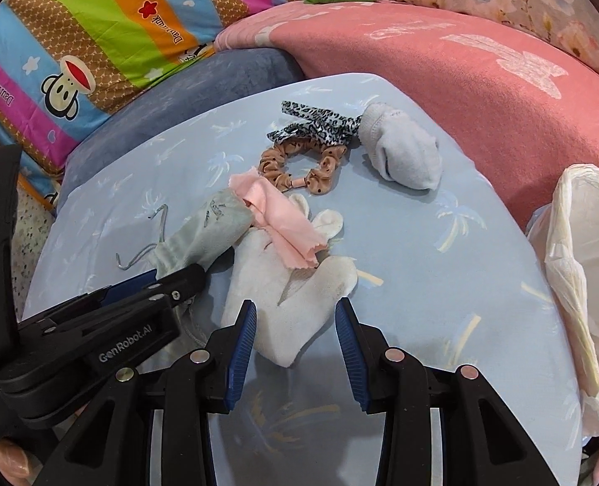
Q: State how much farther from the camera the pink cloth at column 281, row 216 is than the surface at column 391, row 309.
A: 2.5 cm more distance.
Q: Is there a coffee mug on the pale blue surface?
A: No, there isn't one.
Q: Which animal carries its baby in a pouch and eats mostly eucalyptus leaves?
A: The koala.
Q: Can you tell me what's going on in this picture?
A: A black gripper with dark blue tips is held over a pale blue surface printed with palm trees, where small fabric items and a scrunchie are lying, with colourful blankets behind.
